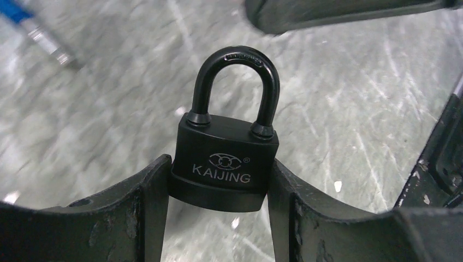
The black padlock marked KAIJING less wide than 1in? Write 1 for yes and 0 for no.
0

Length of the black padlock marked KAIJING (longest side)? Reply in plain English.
In the real world, the longest dimension of the black padlock marked KAIJING is about 3.3in.

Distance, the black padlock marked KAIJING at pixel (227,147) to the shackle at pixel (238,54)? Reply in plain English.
Straight-line distance, the black padlock marked KAIJING at pixel (227,147) to the shackle at pixel (238,54): 1.7in.

